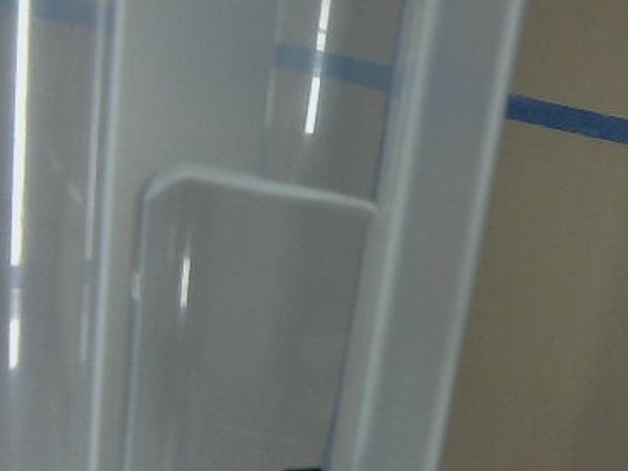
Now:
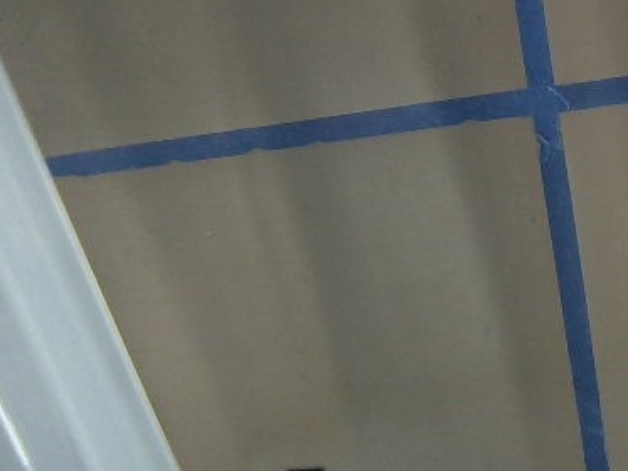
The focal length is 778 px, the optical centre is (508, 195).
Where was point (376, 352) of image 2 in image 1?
[163, 263]
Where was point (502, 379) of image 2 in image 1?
[280, 324]
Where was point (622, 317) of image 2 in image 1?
[411, 298]
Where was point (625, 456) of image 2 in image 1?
[369, 426]
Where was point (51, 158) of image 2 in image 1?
out of view
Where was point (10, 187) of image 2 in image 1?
out of view
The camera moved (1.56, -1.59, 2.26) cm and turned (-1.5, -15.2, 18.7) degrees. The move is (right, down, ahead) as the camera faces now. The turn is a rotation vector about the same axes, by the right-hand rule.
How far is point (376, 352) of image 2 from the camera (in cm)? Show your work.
Same point in image 1: (163, 263)
Lens distortion: small
Without the rotation = (163, 263) rotated by (1.5, 15.2, -18.7) degrees = (419, 306)
Disparity in y = 306 − 352 = -46 px
Pixels from centre = 306 − 195 = 111 px
Depth = (focal length × move down − pixels from centre × move ahead) ÷ disparity = (778 × (-1.59) − 111 × 2.26) ÷ (-46) = (-1237.02 − 250.86) ÷ (-46) = -1487.88 ÷ (-46) = 32.3 cm
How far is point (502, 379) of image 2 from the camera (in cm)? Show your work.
Same point in image 1: (280, 324)
Lens distortion: small
Without the rotation = (280, 324) rotated by (1.5, 15.2, -18.7) degrees = (537, 330)
Disparity in y = 330 − 379 = -49 px
Pixels from centre = 330 − 195 = 135 px
Depth = (focal length × move down − pixels from centre × move ahead) ÷ disparity = (778 × (-1.59) − 135 × 2.26) ÷ (-49) = (-1237.02 − 305.1) ÷ (-49) = -1542.12 ÷ (-49) = 31.5 cm
